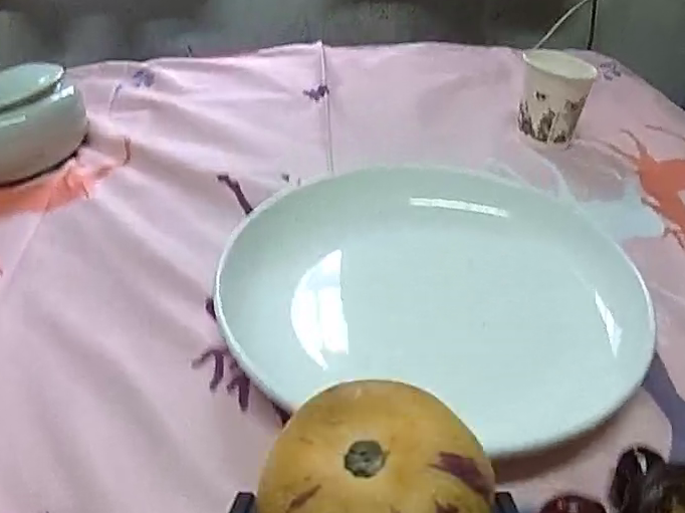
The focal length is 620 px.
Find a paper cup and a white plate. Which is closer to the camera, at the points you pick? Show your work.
Paper cup: at (557, 80), depth ≈ 49.1 cm
White plate: at (462, 285), depth ≈ 38.7 cm
Compare the depths: 38.7 < 49.1
Answer: white plate
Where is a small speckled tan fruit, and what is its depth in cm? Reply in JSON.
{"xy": [373, 480], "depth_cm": 10.3}
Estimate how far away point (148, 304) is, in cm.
36.9
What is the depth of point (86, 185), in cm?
47.3
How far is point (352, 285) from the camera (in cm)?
38.2
